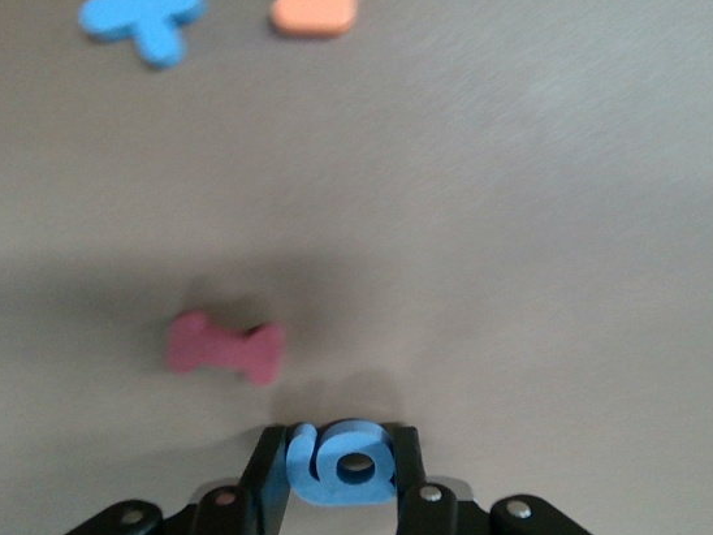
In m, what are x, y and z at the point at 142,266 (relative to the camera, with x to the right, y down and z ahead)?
(-0.063, 0.000, 0.151)

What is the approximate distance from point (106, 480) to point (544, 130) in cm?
17.4

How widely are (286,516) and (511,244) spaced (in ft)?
0.373

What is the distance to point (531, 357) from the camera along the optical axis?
158 millimetres

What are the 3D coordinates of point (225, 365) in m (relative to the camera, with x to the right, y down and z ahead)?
(-0.038, 0.028, 0.148)

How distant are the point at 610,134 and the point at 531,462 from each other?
10.7cm

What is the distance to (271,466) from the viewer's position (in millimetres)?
134

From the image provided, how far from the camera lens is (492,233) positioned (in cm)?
15.2

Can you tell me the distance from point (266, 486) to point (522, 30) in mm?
143

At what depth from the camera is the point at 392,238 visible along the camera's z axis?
15.1cm

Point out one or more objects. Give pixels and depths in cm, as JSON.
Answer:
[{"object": "dark red squiggle", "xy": [224, 348], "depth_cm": 14.7}]

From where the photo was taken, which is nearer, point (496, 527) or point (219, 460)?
point (496, 527)

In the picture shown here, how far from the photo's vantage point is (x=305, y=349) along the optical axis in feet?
0.512

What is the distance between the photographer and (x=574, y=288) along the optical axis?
0.509 ft

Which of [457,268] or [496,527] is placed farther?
[457,268]

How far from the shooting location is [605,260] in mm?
154

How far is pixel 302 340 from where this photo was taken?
0.510ft

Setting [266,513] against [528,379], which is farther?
[528,379]
